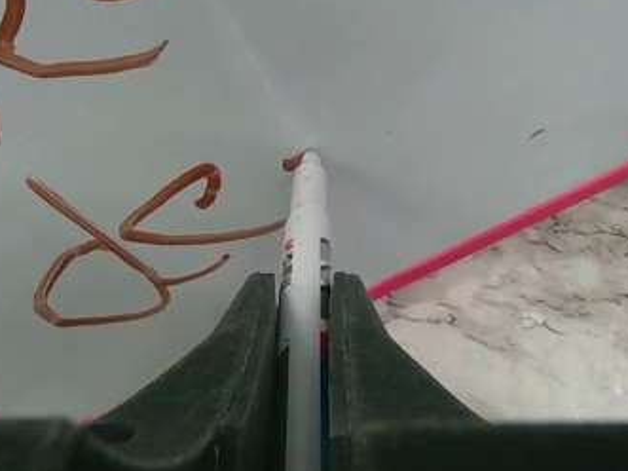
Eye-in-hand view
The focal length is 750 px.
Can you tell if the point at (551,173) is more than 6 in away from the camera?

yes

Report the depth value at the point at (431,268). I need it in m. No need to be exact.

0.23 m

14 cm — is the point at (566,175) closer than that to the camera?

no

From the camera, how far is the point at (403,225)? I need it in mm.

216 mm

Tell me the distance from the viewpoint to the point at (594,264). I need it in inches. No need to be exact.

9 in

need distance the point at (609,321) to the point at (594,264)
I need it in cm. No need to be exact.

2 cm

